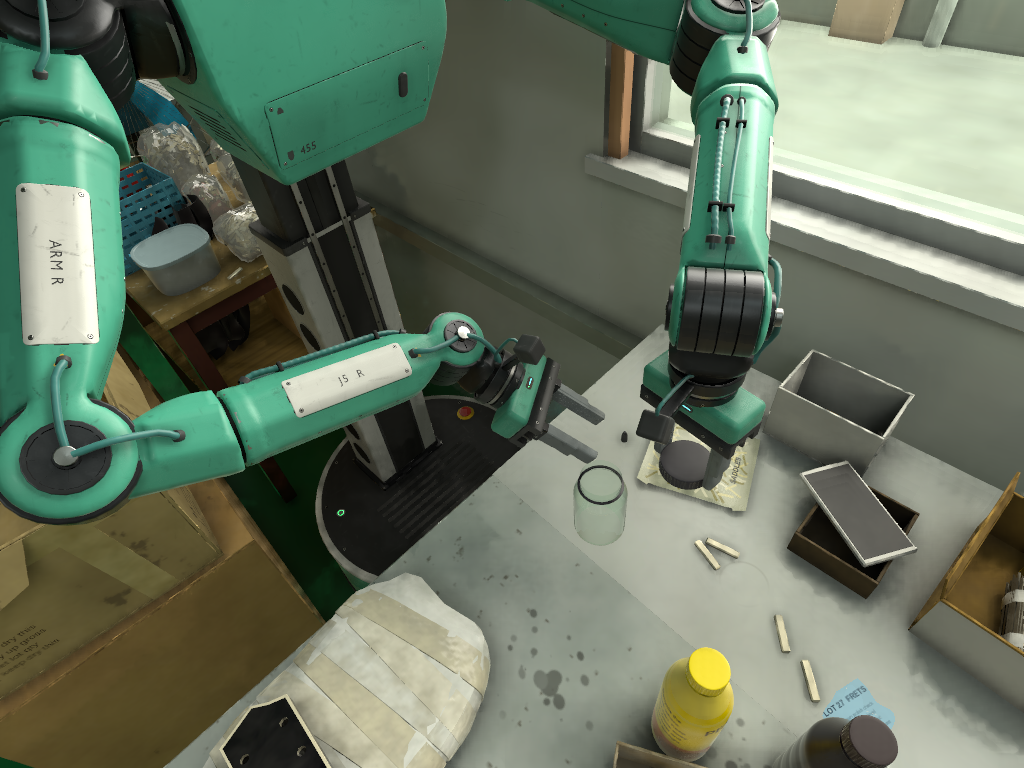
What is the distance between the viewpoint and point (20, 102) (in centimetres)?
48.6

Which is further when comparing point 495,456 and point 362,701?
point 495,456

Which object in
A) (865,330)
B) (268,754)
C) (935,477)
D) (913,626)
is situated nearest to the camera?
(268,754)

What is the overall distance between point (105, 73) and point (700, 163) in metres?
0.564

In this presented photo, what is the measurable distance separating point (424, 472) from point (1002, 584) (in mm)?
1142

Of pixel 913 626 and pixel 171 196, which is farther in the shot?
pixel 171 196

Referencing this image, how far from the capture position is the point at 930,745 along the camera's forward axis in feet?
1.986

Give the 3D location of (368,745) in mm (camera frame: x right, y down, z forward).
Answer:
(-143, 361, 592)

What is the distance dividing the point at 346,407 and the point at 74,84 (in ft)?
1.179

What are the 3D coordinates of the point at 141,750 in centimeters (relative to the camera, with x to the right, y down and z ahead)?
(-70.1, 69.3, 112.2)

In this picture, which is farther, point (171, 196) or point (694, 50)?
point (171, 196)

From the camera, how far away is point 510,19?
102.3 centimetres

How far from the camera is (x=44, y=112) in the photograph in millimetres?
498

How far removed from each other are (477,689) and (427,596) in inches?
4.74

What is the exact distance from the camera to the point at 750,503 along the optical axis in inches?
31.88

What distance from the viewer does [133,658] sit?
99.2 centimetres

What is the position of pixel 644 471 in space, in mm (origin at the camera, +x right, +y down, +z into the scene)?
(190, 126, 853)

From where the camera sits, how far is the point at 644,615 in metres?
0.720

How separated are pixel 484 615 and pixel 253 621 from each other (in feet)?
2.146

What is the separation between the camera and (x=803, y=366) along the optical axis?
2.812 ft

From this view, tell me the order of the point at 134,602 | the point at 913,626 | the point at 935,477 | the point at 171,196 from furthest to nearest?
the point at 171,196
the point at 134,602
the point at 935,477
the point at 913,626

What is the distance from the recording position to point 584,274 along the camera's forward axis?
1273mm

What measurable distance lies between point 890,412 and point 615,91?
2.116 ft
